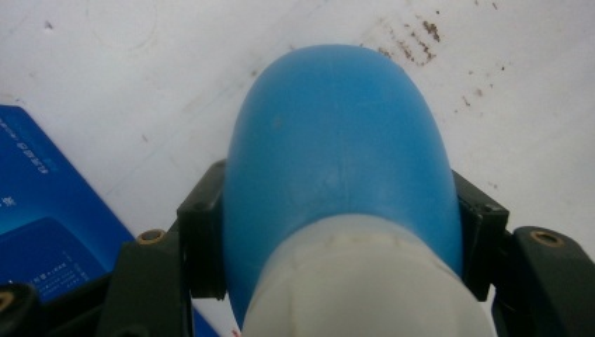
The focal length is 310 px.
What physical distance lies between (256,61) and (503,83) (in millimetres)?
172

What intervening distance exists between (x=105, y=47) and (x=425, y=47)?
0.734 ft

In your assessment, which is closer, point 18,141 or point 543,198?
point 18,141

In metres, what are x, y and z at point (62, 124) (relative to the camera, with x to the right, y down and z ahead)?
(-0.174, -0.033, 0.223)

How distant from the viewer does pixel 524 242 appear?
7.0 centimetres

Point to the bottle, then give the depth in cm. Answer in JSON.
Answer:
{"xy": [337, 183], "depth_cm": 6.9}

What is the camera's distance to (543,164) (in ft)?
0.714

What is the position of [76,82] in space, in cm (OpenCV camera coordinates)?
(-16.0, -6.3, 21.8)

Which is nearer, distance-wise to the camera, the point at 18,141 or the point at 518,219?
the point at 18,141

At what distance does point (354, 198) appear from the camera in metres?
0.068

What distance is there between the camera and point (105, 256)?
0.200 meters

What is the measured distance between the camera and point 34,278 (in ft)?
0.503

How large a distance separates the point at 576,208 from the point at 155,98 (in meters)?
0.317

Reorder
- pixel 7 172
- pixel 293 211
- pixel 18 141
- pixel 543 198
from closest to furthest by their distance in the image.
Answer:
pixel 293 211 → pixel 7 172 → pixel 18 141 → pixel 543 198

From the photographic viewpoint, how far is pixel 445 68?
0.209m

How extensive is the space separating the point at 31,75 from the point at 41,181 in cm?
8.5

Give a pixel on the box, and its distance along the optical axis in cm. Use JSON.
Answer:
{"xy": [48, 211], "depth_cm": 18.4}

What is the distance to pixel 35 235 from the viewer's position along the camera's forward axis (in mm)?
168

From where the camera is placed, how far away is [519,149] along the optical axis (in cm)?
21.6
